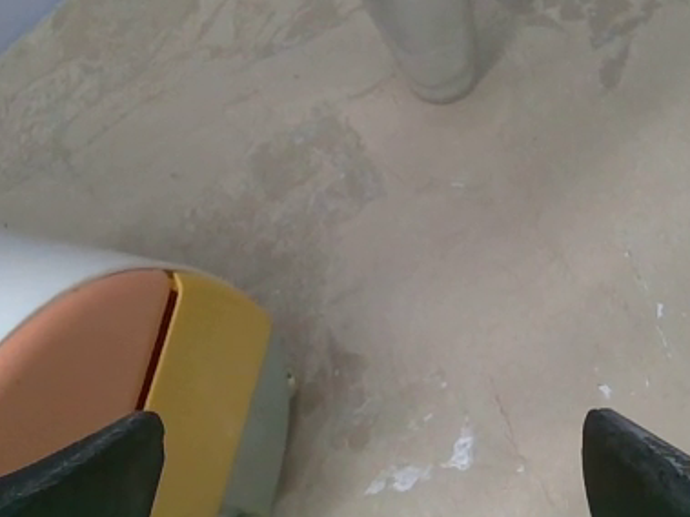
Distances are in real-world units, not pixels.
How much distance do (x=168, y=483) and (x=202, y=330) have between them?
0.063m

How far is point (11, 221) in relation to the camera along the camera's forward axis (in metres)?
0.536

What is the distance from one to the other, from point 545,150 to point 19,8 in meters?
0.410

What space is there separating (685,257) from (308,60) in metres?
0.276

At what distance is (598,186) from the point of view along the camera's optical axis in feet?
1.349

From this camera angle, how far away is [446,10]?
38.0 centimetres

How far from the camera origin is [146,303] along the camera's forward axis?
26.4 cm

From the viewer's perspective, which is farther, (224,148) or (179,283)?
(224,148)

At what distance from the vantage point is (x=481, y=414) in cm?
39.8

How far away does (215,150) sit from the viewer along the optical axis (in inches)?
19.63

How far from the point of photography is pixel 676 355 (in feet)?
1.224

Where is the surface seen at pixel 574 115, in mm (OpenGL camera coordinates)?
(140, 87, -427)

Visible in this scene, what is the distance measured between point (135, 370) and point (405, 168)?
0.242 meters

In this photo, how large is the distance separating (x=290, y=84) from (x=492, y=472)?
0.939ft

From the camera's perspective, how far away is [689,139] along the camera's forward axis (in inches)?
15.81

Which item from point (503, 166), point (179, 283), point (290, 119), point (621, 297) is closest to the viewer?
point (179, 283)

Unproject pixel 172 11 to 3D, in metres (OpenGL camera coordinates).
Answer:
(-0.124, 0.179, -0.541)

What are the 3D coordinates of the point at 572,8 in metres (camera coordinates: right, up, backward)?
(0.144, 0.158, -0.445)

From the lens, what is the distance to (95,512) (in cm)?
11.7

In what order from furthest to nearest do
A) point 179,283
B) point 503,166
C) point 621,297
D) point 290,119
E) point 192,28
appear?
point 192,28 > point 290,119 > point 503,166 > point 621,297 > point 179,283

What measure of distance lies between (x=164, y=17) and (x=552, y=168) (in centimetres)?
30.7

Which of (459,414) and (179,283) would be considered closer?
(179,283)

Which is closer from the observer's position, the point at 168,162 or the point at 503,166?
the point at 503,166
